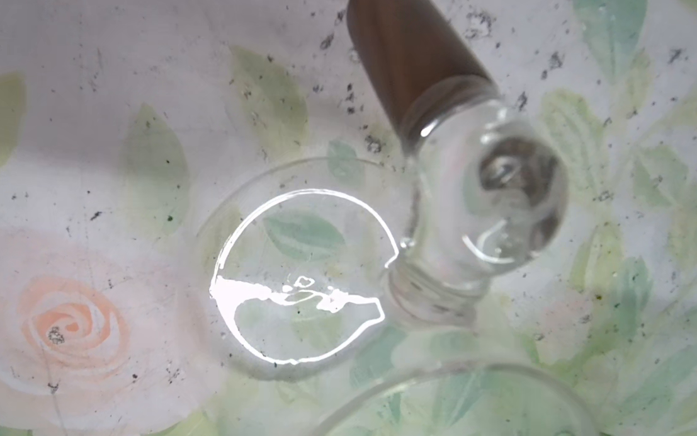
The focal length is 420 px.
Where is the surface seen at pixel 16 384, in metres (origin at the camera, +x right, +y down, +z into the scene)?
(-0.143, 0.067, 0.155)

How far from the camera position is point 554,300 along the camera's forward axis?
234 mm

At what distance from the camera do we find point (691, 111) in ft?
0.74

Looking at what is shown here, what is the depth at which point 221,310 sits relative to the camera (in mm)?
176

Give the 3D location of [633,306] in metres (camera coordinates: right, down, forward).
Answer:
(0.143, 0.044, 0.252)

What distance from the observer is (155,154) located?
152 mm

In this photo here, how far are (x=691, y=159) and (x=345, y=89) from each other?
0.559 ft

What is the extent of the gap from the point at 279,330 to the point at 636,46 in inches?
7.30

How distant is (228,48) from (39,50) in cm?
6.4

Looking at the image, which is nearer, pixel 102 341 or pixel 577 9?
pixel 102 341

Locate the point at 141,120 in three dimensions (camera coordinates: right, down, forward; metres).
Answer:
(-0.077, -0.034, 0.147)

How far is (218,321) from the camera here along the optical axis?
0.18m

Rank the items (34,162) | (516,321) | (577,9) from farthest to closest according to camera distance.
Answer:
(516,321) → (577,9) → (34,162)

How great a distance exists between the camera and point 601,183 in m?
0.22

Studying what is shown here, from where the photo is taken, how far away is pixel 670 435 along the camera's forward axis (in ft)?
0.97

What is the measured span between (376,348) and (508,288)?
2.73 inches

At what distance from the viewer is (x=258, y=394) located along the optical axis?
19.3cm

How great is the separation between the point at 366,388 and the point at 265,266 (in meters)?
0.08

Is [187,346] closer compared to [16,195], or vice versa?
[16,195]

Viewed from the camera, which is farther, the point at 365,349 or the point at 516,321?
the point at 516,321

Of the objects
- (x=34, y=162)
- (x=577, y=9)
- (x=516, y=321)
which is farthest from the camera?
(x=516, y=321)

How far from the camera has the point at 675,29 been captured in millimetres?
211

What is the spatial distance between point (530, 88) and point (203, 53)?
5.23 inches
